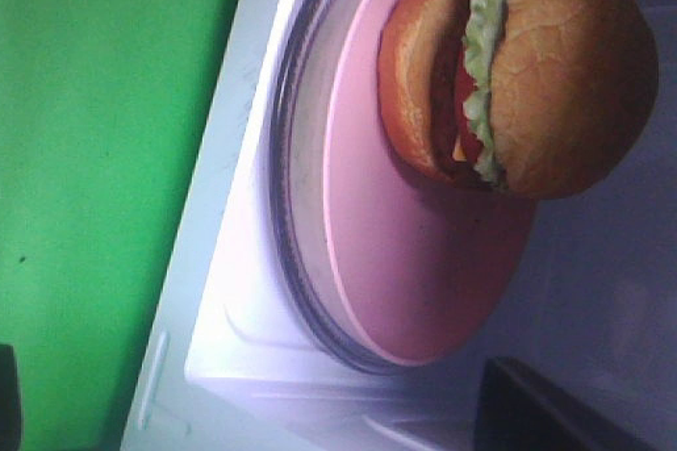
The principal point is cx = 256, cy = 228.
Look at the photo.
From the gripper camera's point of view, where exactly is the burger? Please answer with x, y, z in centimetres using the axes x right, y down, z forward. (10.3, -6.3, 26.2)
